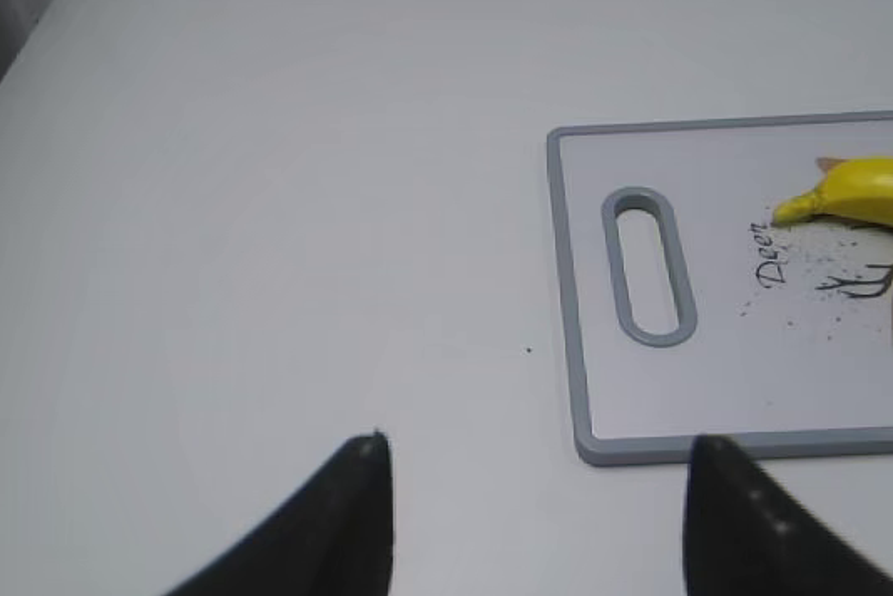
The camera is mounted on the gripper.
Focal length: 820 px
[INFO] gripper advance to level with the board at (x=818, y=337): 0.272 m
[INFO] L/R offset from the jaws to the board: right by 0.142 m
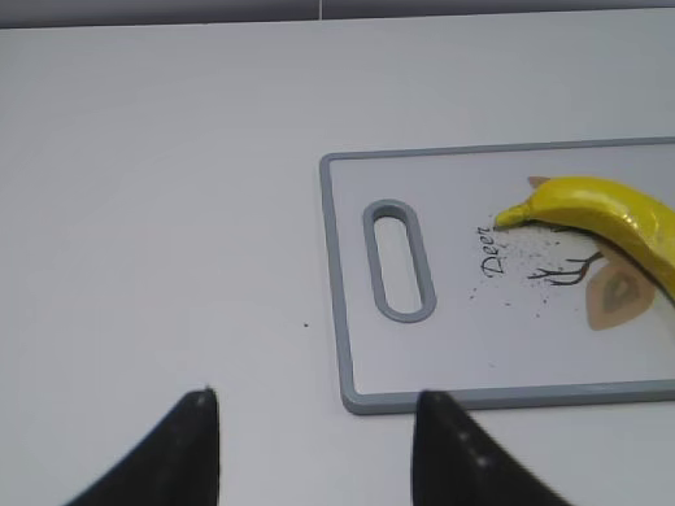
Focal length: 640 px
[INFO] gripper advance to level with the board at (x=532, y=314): 0.274 m
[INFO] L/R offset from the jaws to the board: right by 0.143 m
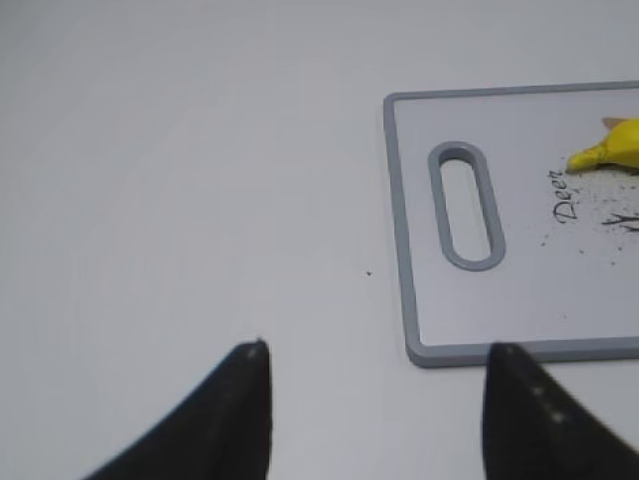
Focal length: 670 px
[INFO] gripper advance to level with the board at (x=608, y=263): 0.272 m
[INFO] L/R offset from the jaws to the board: right by 0.145 m
